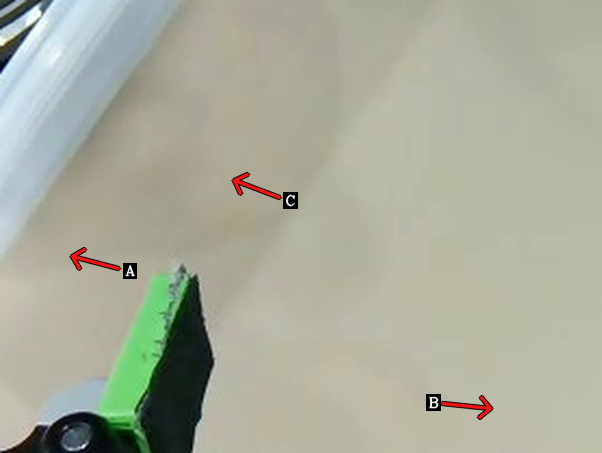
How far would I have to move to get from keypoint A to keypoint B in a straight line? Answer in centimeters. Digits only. 22
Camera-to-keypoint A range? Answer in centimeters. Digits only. 39
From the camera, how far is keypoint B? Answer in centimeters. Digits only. 35
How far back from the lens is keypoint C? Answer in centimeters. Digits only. 38
